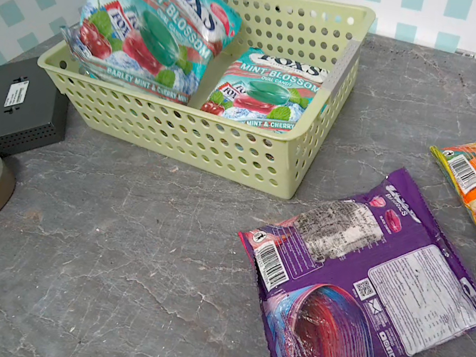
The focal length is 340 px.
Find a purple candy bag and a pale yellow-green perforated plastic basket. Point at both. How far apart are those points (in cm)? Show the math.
Purple candy bag: at (369, 291), depth ≈ 23.9 cm
Pale yellow-green perforated plastic basket: at (312, 31), depth ≈ 41.6 cm
Difference across the image ≈ 25.5 cm
Depth difference = 41.6 - 23.9 = 17.7 cm
Straight-line distance = √(difference across the image² + depth difference²) = √(25.5² + 17.7²) = 31.0 cm
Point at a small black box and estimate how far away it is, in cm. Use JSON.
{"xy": [17, 119], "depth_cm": 38.8}
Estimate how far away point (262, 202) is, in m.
0.326
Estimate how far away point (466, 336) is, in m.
0.244
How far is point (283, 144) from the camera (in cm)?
26.3
